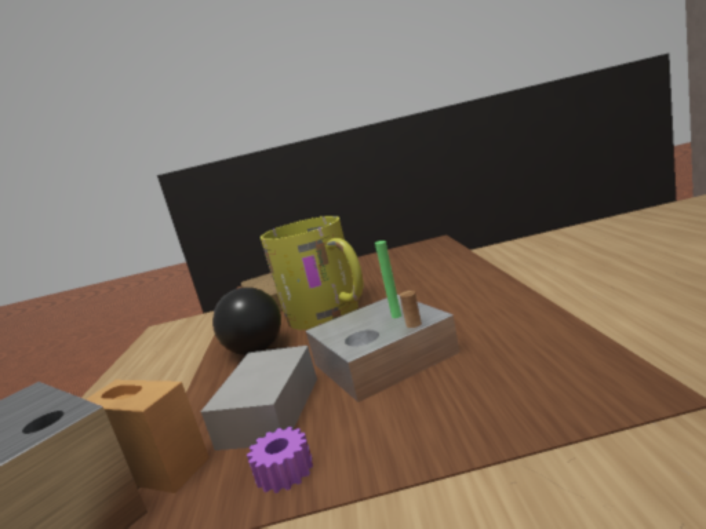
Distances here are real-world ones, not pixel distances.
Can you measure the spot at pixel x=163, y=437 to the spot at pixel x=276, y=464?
Roughly 2.9 inches.

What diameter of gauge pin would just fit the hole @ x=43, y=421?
Roughly 0.8 inches.

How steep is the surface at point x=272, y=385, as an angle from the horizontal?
Roughly 0 deg.

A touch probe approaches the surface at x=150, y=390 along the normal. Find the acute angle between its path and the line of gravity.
Roughly 0 deg.

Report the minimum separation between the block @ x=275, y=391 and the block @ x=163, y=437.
Roughly 0.3 inches.

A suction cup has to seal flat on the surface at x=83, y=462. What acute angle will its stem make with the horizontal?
Roughly 0 deg.

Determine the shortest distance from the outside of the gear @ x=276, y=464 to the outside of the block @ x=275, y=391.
Roughly 0.3 inches.

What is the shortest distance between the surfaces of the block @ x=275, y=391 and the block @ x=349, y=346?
Roughly 0.3 inches.

